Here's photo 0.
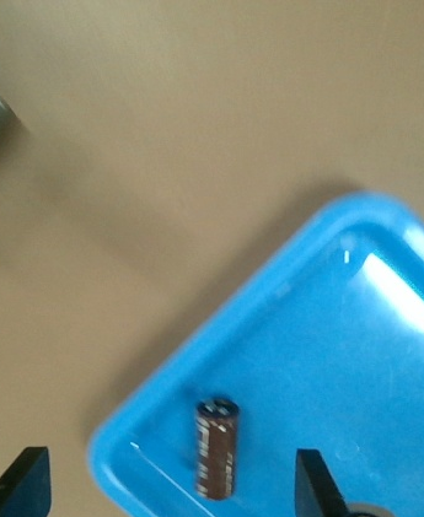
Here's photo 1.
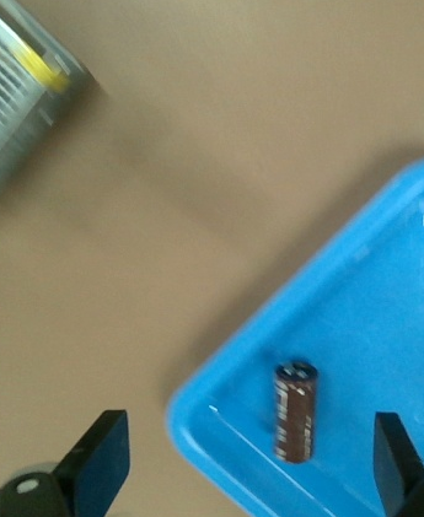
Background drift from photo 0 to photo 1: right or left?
Right
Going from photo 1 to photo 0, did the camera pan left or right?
Right
